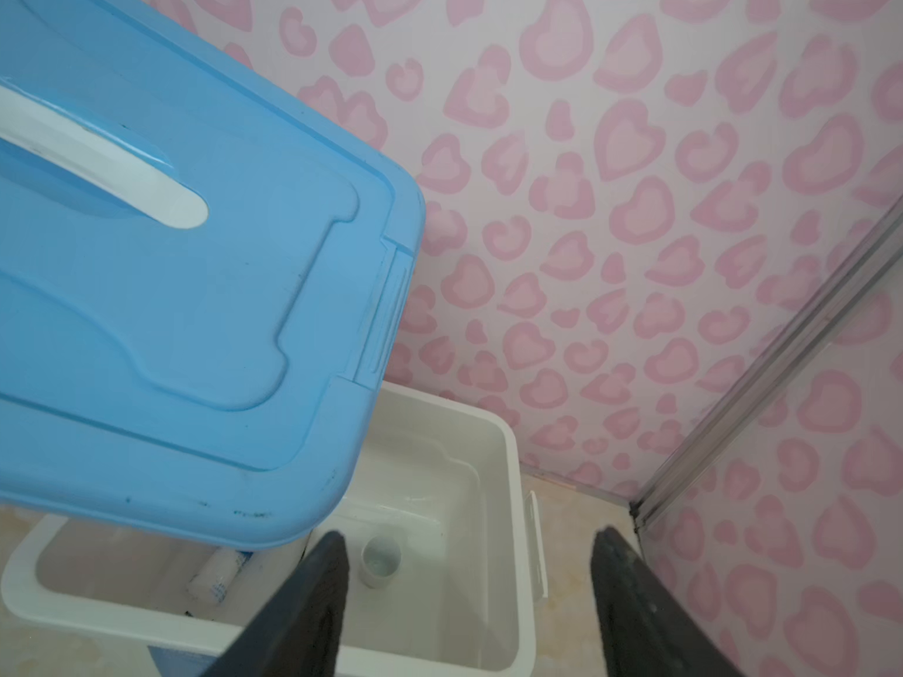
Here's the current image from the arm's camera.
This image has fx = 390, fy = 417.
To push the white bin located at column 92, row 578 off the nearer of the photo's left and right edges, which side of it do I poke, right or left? Right
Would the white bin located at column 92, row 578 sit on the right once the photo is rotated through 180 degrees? Yes
